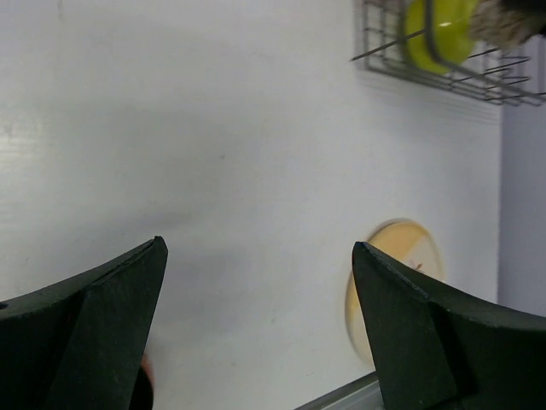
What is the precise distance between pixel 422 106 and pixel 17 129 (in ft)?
1.61

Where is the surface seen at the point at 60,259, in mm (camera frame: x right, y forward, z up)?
(-156, 245, -39)

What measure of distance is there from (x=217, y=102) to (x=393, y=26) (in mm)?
294

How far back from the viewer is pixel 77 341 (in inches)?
3.24

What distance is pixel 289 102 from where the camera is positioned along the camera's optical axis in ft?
1.17

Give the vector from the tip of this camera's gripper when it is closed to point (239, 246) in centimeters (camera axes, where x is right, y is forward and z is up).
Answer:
(-2.6, 18.1, -2.1)

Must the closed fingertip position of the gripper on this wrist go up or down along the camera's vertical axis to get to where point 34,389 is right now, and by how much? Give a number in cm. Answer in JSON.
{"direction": "down", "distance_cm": 2.1}

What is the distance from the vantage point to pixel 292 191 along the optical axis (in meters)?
0.36

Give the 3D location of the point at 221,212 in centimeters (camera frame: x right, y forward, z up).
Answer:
(-4.8, 31.8, -0.5)

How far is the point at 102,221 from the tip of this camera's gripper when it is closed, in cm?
16.9

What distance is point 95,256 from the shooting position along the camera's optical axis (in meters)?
0.26

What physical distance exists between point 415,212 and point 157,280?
441 mm

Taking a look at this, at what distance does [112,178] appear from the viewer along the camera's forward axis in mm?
263

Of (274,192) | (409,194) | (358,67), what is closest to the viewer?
(274,192)

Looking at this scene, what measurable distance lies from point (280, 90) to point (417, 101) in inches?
9.79

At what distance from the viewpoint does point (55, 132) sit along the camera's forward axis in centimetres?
24.0

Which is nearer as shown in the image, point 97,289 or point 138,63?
point 97,289

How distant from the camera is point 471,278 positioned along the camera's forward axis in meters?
0.60

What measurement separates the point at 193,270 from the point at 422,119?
1.314 feet

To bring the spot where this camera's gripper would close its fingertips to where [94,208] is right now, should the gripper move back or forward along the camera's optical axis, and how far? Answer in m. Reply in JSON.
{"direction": "forward", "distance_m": 0.107}

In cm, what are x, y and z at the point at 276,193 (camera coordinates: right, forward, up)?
(0.5, 35.3, 1.4)

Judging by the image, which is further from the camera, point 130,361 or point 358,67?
point 358,67

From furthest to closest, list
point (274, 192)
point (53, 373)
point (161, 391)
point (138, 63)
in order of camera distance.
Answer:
point (274, 192) > point (161, 391) > point (138, 63) > point (53, 373)

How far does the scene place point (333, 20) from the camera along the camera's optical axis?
38.8 centimetres

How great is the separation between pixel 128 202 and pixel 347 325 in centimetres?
29.9

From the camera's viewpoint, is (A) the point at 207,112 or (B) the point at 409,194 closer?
(A) the point at 207,112

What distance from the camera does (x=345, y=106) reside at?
40.4cm
